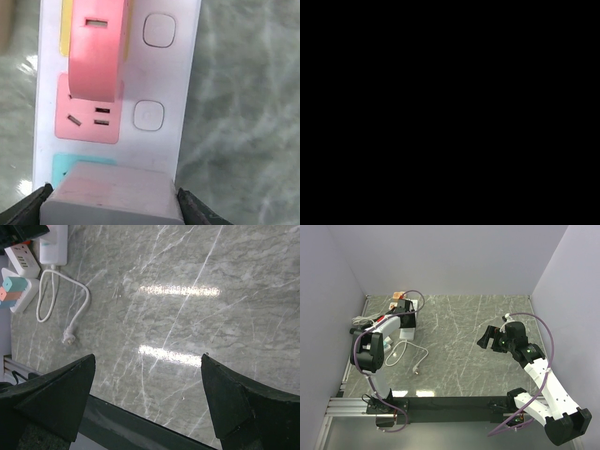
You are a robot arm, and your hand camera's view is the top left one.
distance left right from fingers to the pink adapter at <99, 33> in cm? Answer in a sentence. The side offset from the fingertips to the pink adapter at <99, 33> works out to 0.5 centimeters left.
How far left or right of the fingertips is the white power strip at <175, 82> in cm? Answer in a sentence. Taken left-right from the claw, the white power strip at <175, 82> is located 2.9 centimeters right.
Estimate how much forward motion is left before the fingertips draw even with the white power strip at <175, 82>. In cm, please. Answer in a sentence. The fingertips would draw even with the white power strip at <175, 82> after a forward move of 5.0 centimeters.
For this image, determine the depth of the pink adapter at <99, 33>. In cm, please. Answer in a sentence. The distance between the camera and the pink adapter at <99, 33> comes out to 11.9 centimeters.
